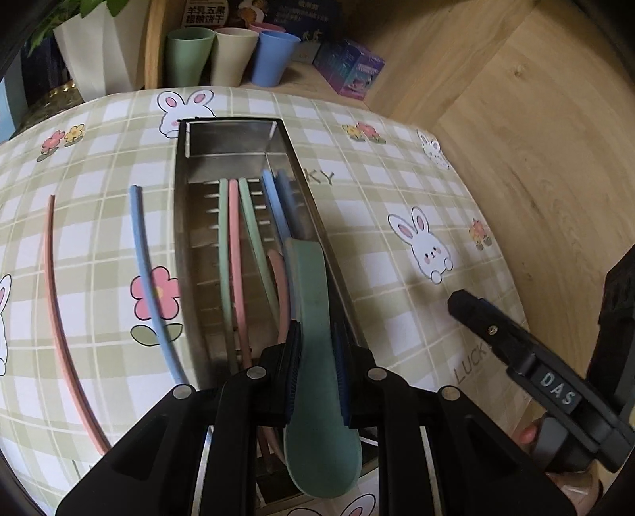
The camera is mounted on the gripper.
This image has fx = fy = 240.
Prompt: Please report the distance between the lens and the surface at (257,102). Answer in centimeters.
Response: about 26.8 centimeters

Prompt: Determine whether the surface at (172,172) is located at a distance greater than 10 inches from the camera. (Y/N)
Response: N

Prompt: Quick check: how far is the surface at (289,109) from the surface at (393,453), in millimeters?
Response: about 359 millimeters

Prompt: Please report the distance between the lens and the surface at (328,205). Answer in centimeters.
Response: about 22.8 centimeters

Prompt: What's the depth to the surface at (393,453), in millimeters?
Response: about 42 millimeters

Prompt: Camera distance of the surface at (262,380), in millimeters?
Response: about 71 millimeters

